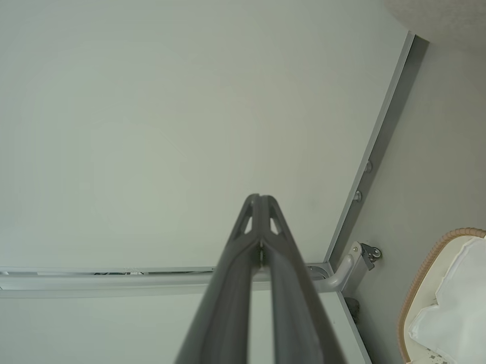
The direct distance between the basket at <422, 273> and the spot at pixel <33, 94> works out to 836 millimeters.
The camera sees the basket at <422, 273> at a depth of 392 millimeters.
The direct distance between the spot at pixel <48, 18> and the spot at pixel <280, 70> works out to 472 millimeters.
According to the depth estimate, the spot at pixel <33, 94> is 531 millimeters from the camera.
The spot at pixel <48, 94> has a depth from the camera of 535 millimeters.
